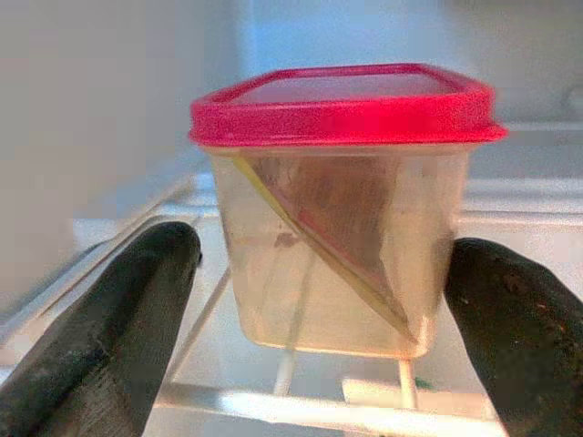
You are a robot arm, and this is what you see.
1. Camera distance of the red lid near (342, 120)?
approximately 6.8cm
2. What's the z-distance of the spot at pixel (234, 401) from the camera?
approximately 9.2cm
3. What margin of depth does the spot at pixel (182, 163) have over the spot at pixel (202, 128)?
approximately 13.7cm
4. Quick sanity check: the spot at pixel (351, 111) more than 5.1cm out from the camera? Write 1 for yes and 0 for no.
1
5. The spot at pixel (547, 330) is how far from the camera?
approximately 6.3cm
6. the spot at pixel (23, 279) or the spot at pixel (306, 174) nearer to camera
the spot at pixel (306, 174)
